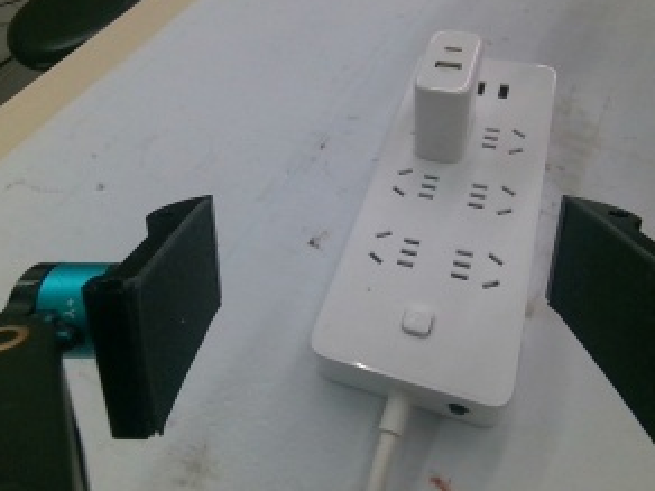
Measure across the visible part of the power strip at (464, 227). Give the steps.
Real span ≈ 8.5 cm
Opposite edges: (366, 196), (533, 249)
Span in the image = √((533 − 366)² + (249 − 196)²) = 175 px
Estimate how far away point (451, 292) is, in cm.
21.7
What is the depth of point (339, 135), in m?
0.326
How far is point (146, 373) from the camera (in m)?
0.076
